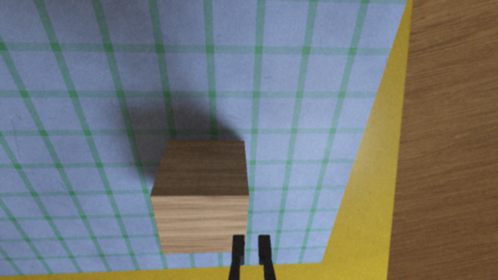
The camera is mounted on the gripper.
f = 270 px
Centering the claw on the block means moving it 3.1 cm to the left and 1.5 cm up.
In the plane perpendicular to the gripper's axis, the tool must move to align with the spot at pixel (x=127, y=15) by 7.3 cm to the left and 11.5 cm up.
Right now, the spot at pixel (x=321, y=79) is 11.8 cm from the gripper tips.
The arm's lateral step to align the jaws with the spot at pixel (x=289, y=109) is 2.9 cm to the right.
